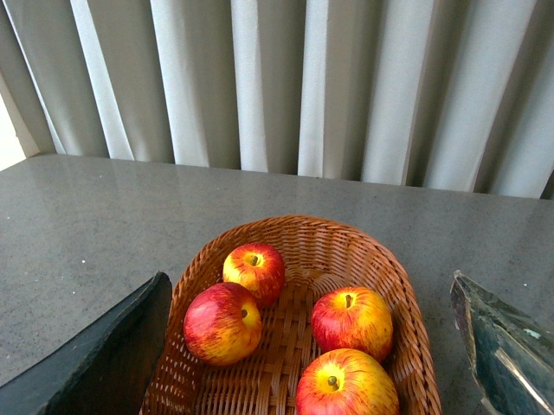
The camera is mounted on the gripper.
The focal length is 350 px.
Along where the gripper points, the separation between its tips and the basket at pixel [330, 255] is 28 centimeters.
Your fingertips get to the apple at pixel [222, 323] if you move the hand 5 centimeters left, 16 centimeters down and 13 centimeters forward.
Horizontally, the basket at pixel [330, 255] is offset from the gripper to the right.
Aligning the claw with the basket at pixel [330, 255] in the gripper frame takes 6 centimeters right and 20 centimeters down.
